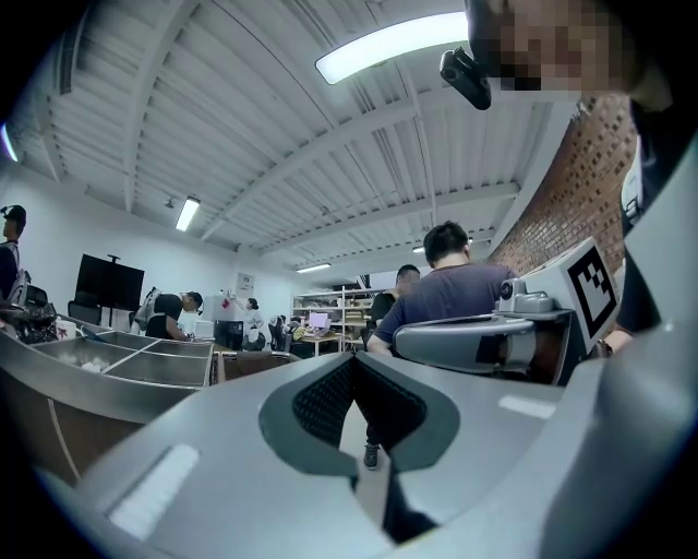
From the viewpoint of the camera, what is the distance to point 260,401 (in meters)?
0.05

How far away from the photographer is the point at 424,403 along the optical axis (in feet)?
0.17

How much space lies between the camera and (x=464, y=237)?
0.63 metres

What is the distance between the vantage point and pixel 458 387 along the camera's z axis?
0.06 meters

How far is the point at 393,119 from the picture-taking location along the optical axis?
4.469 ft

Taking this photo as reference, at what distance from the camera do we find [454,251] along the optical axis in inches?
24.75

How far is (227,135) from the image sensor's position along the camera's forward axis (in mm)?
1444

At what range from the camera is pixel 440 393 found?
0.05 m
